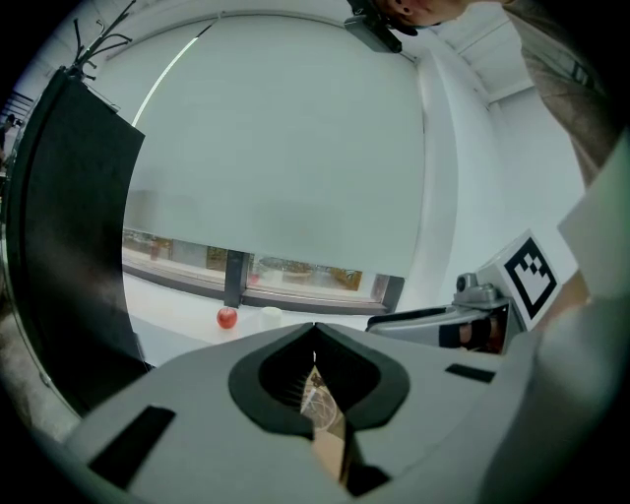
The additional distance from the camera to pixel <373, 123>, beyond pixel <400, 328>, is five hundred seven millimetres.
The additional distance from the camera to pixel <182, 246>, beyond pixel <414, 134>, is one hundred ten millimetres.
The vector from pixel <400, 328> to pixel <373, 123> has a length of nine hundred thirty-two millimetres.
